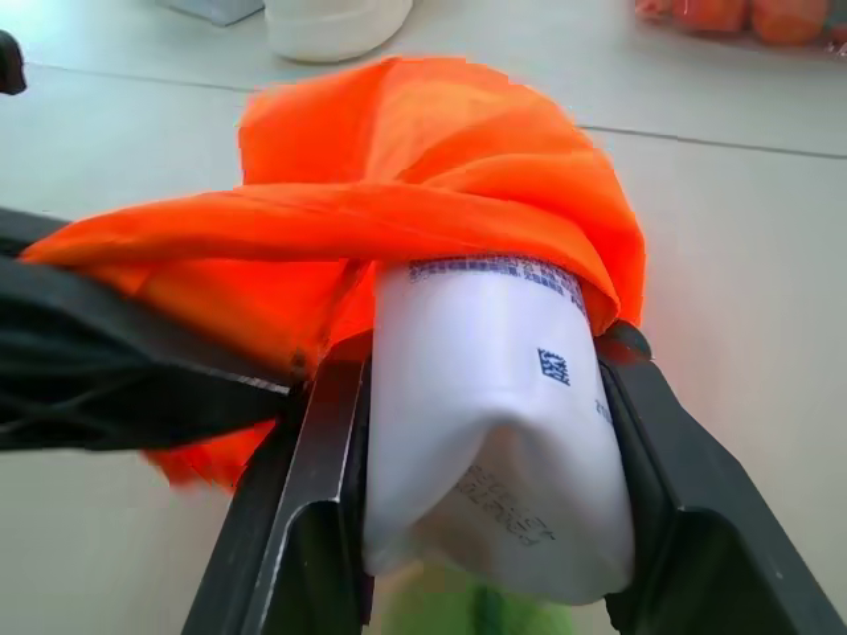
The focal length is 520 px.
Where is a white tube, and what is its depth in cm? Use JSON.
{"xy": [490, 423], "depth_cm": 5.5}
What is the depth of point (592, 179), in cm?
8.2
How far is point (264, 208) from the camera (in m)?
0.065
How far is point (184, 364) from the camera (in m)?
0.072
